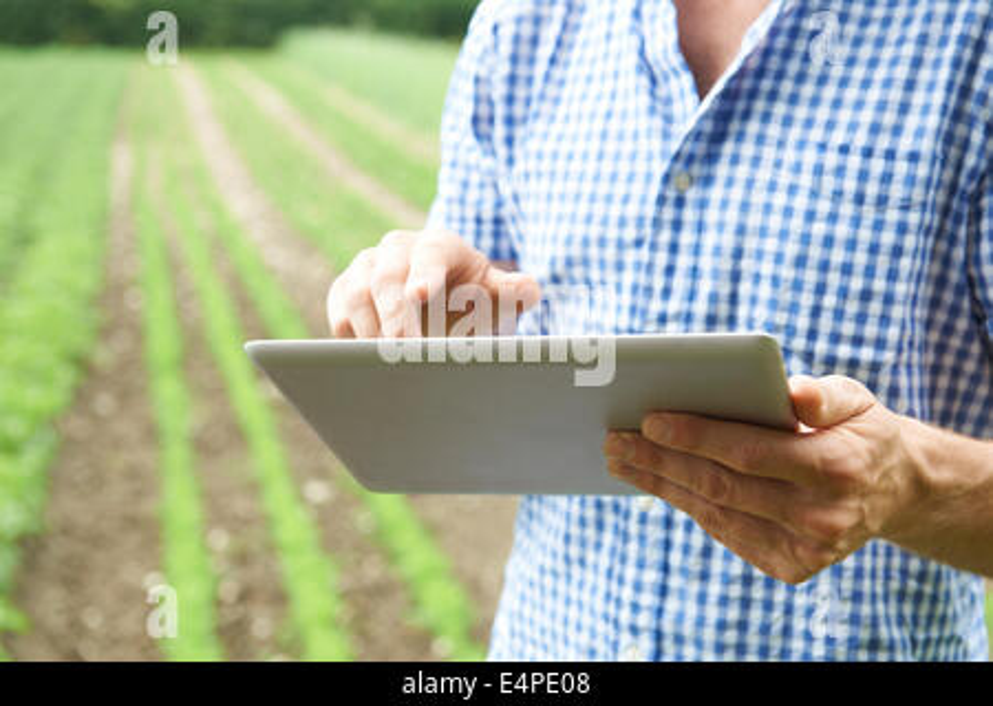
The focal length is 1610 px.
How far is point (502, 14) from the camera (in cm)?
94.0
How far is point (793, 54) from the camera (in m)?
0.86
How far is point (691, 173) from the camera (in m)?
0.86
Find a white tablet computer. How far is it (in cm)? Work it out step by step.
Location: (515, 404)
Opposite edges: (299, 409), (784, 391)
Size in pixels = sqrt((784 - 299)^2 + (409 - 391)^2) = 485 px
Actual size ≈ 22.6 cm
Distance = focal length * actual size / size in pixels = 1610 * 22.6 / 485 = 75.0 cm
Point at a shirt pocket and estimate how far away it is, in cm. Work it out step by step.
Location: (857, 254)
Opposite edges: (844, 371), (868, 144)
Size in pixels = sqrt((868 - 844)^2 + (371 - 144)^2) = 228 px
Actual size ≈ 11.9 cm
Distance = focal length * actual size / size in pixels = 1610 * 11.9 / 228 = 84.0 cm
